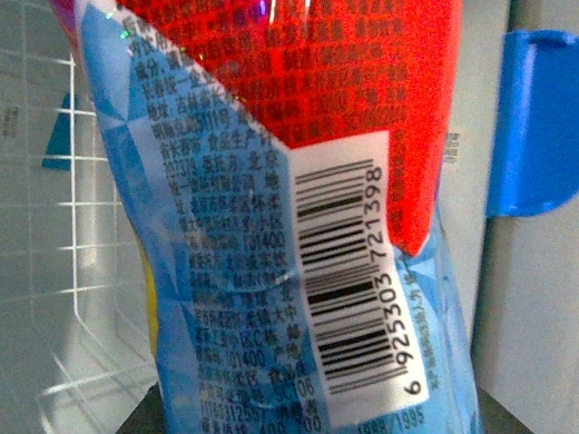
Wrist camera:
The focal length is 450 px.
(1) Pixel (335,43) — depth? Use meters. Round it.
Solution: 0.06m.
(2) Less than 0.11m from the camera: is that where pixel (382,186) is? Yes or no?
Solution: Yes.
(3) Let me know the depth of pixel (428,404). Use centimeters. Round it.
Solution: 6cm.
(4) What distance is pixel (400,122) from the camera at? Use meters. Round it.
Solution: 0.06m.
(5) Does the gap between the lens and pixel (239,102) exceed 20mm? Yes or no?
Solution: Yes.
